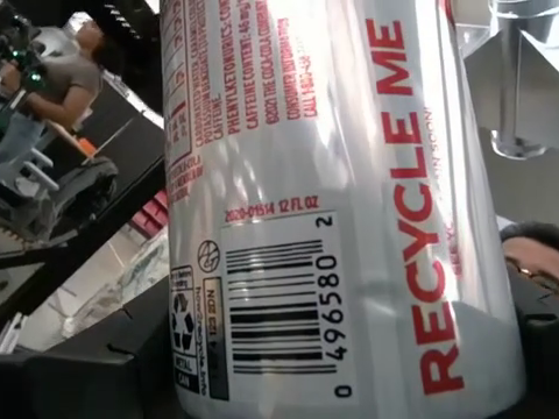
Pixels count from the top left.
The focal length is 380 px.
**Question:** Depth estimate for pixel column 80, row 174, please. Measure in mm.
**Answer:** 2549 millimeters.

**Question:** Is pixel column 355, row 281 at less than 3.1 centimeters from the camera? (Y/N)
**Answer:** N.

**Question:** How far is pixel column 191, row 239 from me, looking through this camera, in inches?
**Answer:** 2.4 inches.

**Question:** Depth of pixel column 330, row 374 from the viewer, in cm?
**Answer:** 5.1 centimeters.

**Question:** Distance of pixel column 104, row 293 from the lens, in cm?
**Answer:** 267.2 centimeters.

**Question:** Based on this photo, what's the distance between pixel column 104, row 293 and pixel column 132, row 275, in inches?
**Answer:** 10.2 inches.

